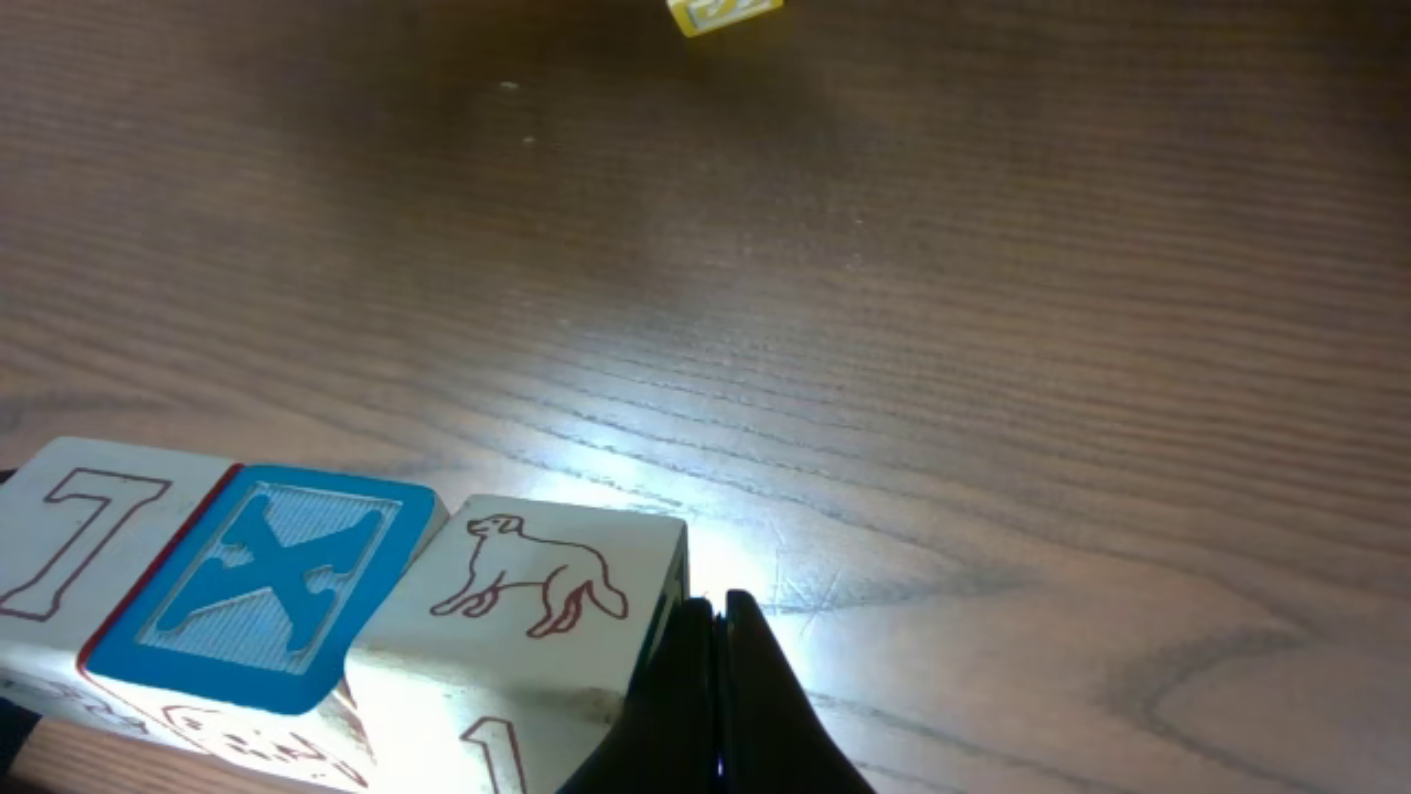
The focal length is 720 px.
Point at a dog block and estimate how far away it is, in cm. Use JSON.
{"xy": [508, 640], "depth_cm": 7.9}
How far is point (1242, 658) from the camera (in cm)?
22.1
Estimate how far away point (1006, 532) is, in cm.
22.6
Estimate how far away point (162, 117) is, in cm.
24.6
